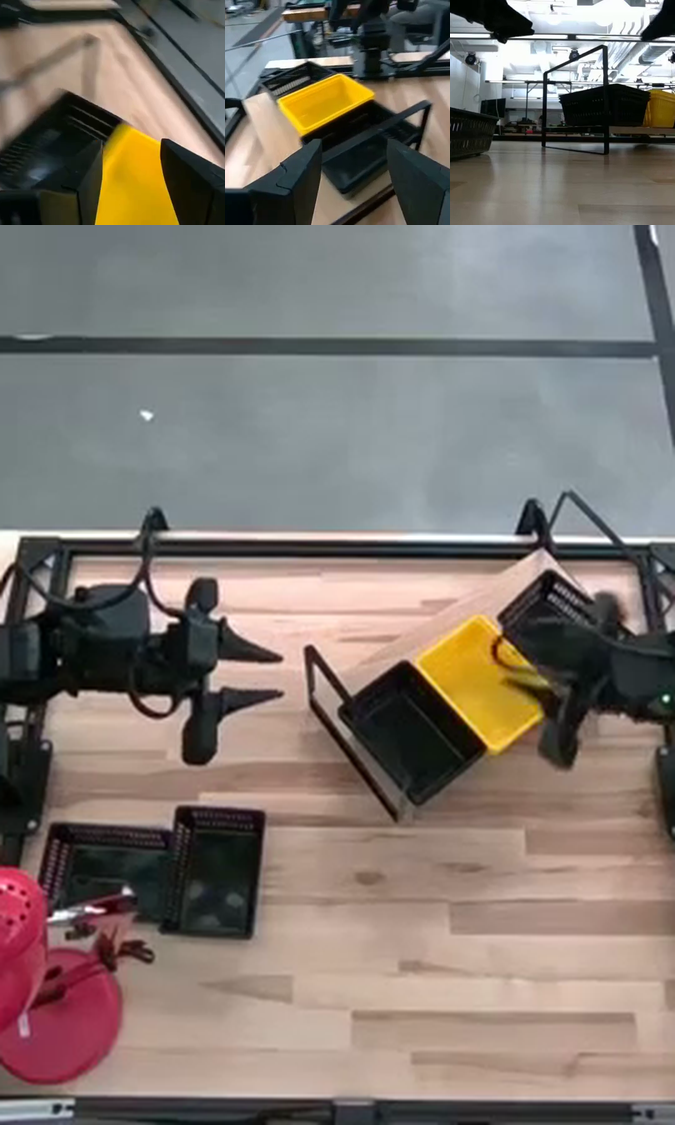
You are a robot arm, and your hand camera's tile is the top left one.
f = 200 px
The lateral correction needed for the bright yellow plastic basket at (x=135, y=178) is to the right.
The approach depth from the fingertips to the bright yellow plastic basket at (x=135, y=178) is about 14.5 cm.
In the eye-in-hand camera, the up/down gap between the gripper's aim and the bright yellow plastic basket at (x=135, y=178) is 13.4 cm down.
